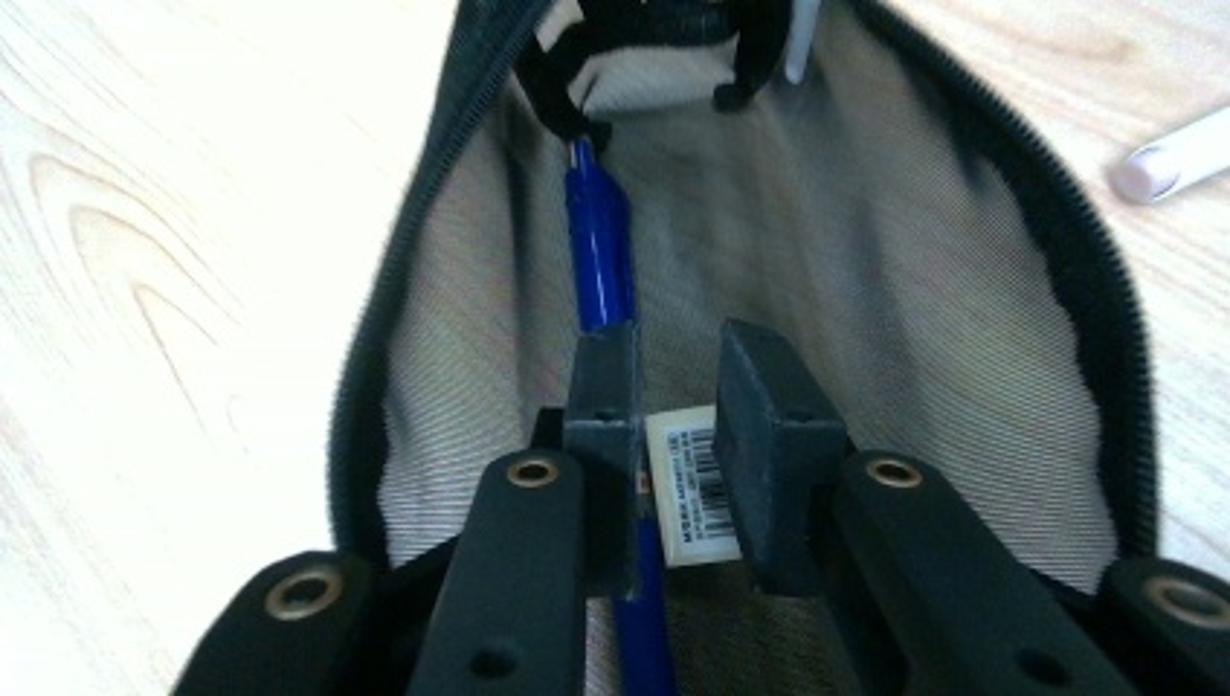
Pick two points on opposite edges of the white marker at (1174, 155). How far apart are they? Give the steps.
Physical span ≈ 1.1 cm
Edges: (1166, 138), (1188, 183)
Span in the image = sqrt((1188 - 1166)^2 + (183 - 138)^2) = 50 px
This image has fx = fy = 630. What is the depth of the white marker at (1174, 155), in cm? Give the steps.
Depth = focal length * physical span / span in the image = 630 * 1.1 / 50 = 13.9 cm
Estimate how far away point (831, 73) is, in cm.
17.2
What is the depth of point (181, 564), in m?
0.15
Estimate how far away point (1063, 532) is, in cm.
13.1
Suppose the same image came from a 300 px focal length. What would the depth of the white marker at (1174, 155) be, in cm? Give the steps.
Depth = focal length * physical span / span in the image = 300 * 1.1 / 50 = 6.6 cm
